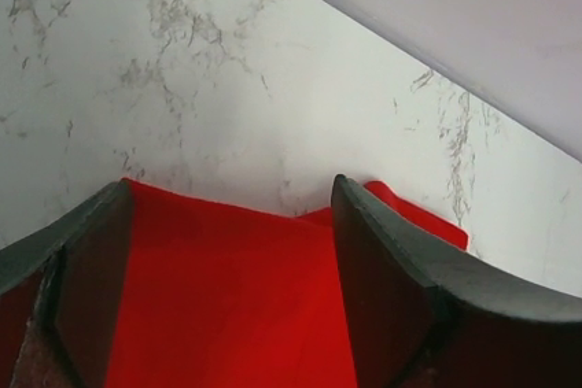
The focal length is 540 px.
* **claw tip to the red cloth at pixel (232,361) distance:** 62 millimeters.
